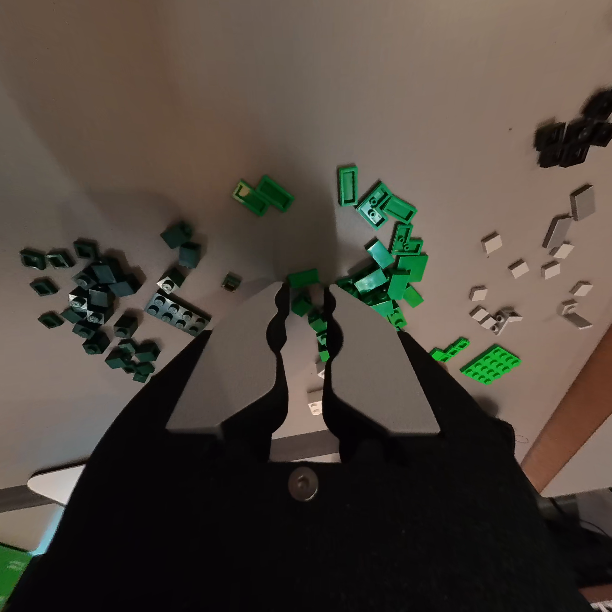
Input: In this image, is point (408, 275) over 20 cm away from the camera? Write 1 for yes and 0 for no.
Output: 0
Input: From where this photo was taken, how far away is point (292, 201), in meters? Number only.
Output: 0.116
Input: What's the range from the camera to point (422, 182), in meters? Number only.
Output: 0.118
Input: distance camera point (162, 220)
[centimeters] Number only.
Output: 11.9
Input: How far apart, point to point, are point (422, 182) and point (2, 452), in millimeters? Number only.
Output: 373
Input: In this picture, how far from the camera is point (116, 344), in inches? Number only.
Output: 6.3
